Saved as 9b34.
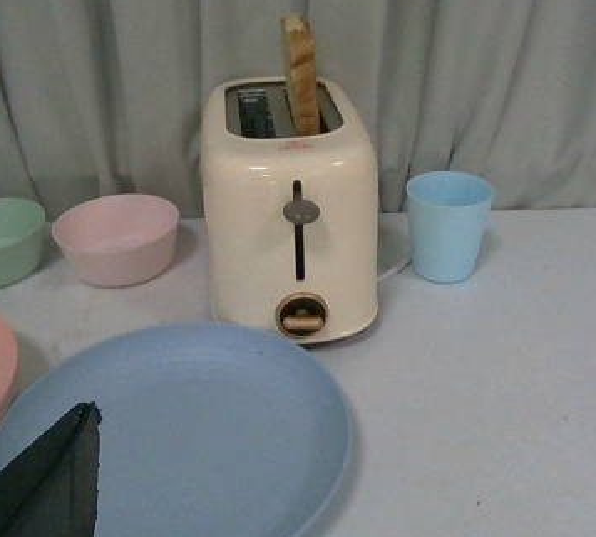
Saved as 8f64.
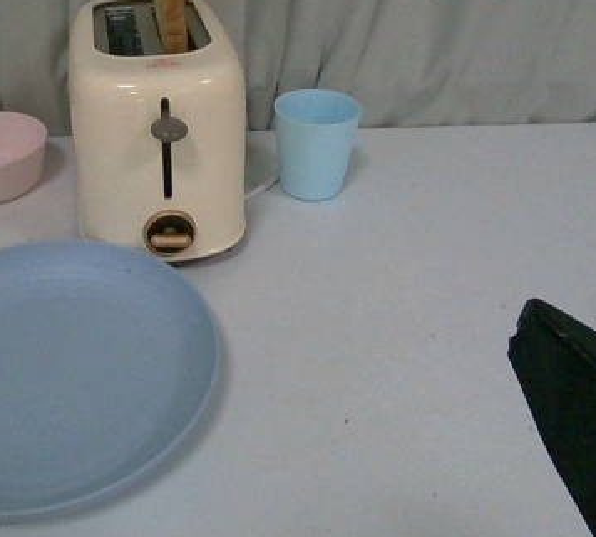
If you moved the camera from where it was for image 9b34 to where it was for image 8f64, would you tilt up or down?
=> Down.
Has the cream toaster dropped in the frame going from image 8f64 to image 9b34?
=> Yes.
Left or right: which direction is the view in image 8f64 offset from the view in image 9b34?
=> Right.
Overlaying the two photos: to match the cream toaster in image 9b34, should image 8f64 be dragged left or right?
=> Right.
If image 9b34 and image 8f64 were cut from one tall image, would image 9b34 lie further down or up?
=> Up.
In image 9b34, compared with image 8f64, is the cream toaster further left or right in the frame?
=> Right.
